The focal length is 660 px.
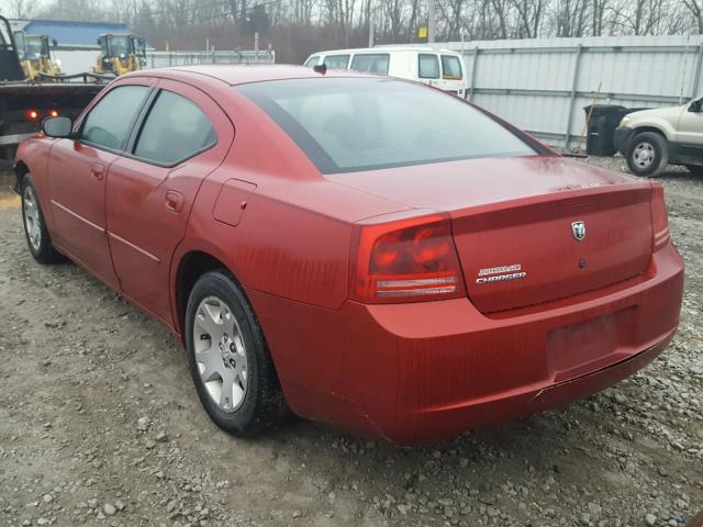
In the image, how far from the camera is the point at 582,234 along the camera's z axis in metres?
2.30

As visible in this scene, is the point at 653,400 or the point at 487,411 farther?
the point at 653,400

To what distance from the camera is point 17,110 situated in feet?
26.9

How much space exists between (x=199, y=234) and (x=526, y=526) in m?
1.68

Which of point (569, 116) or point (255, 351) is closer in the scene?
point (255, 351)

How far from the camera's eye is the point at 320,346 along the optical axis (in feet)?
7.34

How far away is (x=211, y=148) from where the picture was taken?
2951 millimetres

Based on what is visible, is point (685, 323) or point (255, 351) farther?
point (685, 323)

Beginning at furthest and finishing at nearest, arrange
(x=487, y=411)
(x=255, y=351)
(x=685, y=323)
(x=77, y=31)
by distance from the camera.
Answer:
(x=77, y=31), (x=685, y=323), (x=255, y=351), (x=487, y=411)

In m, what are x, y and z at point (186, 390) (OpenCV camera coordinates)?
(-0.82, 0.63, 3.29)

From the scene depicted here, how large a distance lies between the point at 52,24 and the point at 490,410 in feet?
158

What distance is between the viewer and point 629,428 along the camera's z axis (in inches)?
116

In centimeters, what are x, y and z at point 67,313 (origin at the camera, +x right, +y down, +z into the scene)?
(-182, 32, 424)

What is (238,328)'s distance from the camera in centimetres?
265

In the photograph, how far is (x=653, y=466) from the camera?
8.75 feet

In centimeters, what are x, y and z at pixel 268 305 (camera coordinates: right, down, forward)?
(-30, 15, 240)

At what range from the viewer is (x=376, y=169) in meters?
2.61

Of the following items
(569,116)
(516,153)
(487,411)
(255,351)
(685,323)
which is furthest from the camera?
(569,116)

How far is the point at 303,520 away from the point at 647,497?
1.28 meters

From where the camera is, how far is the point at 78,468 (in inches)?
105

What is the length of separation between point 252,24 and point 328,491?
198ft

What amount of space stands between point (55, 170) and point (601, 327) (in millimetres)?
3572

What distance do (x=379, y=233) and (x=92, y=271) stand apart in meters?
2.68
